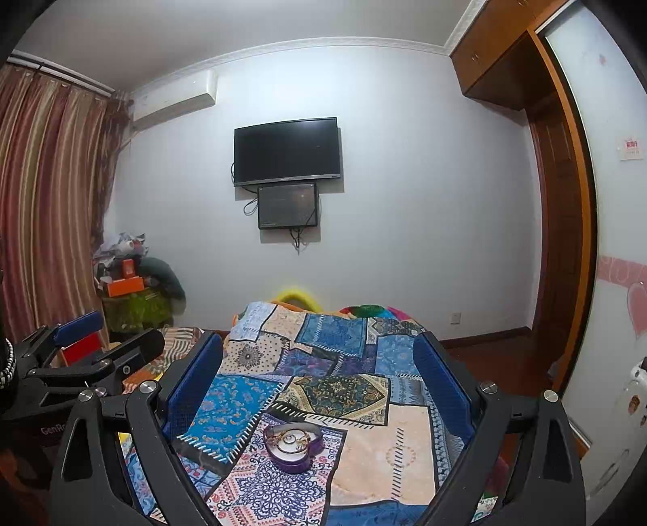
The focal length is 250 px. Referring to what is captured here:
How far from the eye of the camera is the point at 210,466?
0.918 ft

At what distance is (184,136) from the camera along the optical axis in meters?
1.625

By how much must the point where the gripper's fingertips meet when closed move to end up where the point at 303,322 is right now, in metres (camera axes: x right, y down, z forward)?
(-0.048, 0.184, 0.874)

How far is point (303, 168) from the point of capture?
153.0 centimetres

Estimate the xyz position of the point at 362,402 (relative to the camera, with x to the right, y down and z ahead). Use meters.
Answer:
(0.102, 0.290, 0.478)

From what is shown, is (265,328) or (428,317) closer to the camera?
(265,328)

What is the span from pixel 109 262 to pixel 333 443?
1963 mm

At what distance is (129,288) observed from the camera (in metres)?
1.340

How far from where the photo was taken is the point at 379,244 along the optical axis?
1635 mm

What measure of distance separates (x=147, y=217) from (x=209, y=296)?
88.2 cm

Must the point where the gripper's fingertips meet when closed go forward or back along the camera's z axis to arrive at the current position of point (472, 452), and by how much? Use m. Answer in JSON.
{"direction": "back", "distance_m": 0.081}

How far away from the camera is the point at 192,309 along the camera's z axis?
181.5cm

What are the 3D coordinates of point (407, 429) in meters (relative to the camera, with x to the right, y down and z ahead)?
(0.179, 0.313, 0.389)

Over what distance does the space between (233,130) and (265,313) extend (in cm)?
133.1

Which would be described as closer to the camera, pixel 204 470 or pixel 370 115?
pixel 204 470

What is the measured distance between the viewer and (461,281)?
162.6cm

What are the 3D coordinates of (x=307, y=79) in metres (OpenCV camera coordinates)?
(-0.056, -1.412, 1.486)

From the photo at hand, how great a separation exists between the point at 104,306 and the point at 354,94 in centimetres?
242.6

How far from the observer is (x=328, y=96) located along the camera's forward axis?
149.9 cm

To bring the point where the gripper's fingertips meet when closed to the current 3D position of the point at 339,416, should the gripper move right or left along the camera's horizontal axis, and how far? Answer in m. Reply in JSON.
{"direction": "right", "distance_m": 0.048}

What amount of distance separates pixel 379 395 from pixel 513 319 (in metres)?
1.962

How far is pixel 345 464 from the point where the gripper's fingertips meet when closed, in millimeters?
334

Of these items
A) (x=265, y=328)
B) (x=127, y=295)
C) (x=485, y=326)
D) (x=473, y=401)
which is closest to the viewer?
(x=473, y=401)

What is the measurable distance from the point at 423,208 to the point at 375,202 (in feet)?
1.128

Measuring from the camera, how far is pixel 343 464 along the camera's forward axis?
30.7 centimetres

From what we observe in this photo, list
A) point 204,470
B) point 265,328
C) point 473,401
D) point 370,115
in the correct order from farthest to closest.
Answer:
point 370,115 > point 265,328 > point 204,470 > point 473,401

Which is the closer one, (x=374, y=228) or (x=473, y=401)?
(x=473, y=401)
